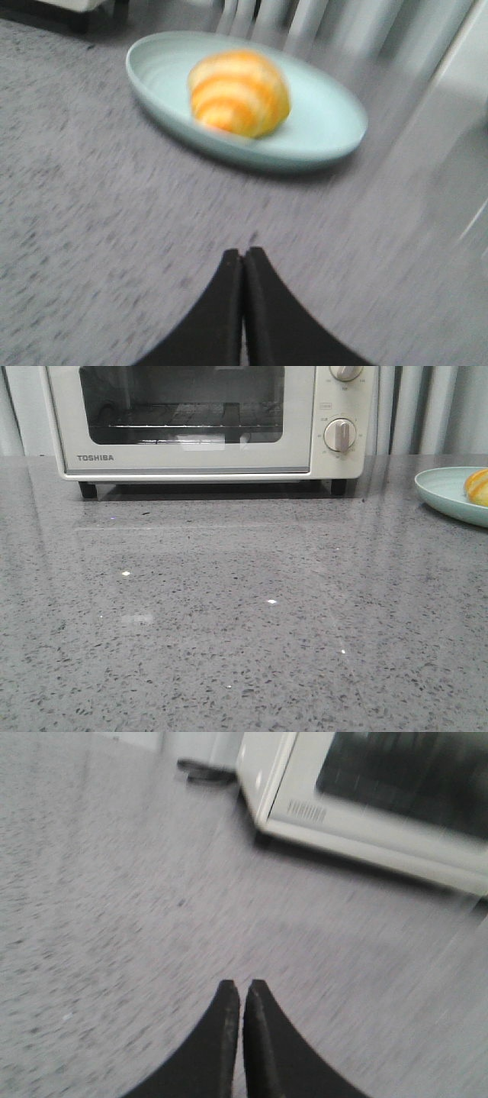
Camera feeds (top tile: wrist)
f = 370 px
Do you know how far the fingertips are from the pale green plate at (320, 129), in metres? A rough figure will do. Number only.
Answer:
0.24
